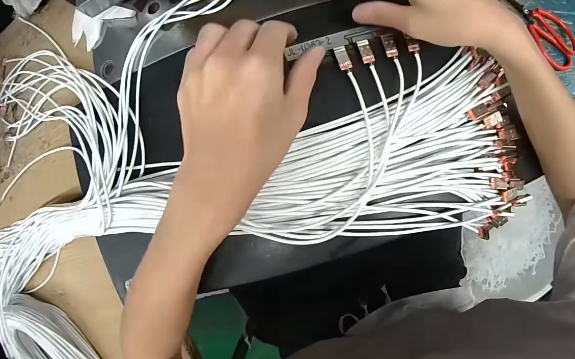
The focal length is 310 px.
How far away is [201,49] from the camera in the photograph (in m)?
0.192

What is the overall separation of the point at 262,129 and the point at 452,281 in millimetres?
456

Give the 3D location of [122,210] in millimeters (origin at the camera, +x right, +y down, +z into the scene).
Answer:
(-169, 34, 289)

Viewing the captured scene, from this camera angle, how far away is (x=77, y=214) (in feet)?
0.973

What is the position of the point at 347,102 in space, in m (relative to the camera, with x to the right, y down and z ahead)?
(0.057, -0.073, 0.289)

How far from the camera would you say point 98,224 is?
28.5cm

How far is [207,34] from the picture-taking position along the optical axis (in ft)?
0.651

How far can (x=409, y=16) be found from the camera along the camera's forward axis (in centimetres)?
21.4

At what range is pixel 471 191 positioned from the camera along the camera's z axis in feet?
0.926

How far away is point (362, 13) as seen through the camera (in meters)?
0.243

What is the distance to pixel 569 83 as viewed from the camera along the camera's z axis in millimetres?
263

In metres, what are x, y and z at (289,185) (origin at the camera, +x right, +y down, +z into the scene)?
(0.001, 0.006, 0.287)

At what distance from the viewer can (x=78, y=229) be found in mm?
299
